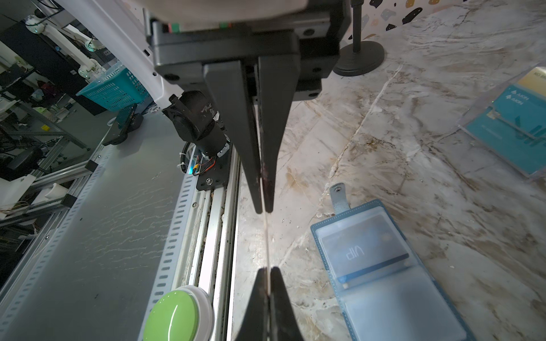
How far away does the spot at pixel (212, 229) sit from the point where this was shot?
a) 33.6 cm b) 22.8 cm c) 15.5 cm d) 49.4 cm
a
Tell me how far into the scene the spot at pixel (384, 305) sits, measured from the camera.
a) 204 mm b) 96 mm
a
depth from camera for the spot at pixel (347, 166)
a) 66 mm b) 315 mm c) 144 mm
b
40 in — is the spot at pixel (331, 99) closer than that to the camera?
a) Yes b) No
a
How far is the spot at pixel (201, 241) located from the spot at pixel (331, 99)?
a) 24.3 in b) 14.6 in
b
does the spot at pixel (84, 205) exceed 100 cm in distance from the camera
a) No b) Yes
a
